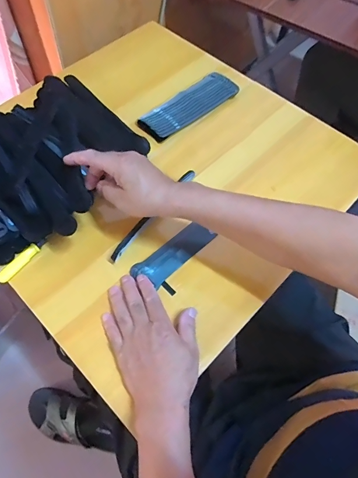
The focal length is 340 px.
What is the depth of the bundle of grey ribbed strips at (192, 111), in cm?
63.5
